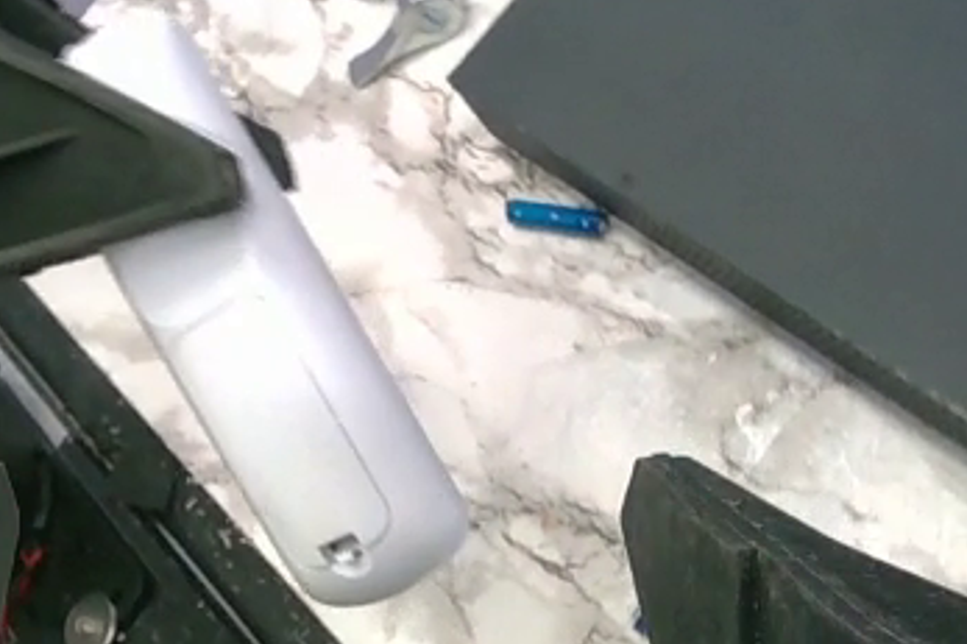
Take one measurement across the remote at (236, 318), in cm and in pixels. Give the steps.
Physical size ≈ 4.1 cm
Endpoints: (165, 360), (324, 267)
Apparent size = sqrt((324 - 165)^2 + (360 - 267)^2) = 184 px
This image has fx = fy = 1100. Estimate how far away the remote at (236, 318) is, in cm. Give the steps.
Distance from the camera = focal length * physical size / apparent size = 1100 * 4.1 / 184 = 24.5 cm
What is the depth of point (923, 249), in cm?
32.7
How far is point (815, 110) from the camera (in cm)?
36.2
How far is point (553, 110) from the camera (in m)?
0.418
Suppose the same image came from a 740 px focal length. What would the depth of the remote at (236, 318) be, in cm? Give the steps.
Distance from the camera = focal length * physical size / apparent size = 740 * 4.1 / 184 = 16.5 cm
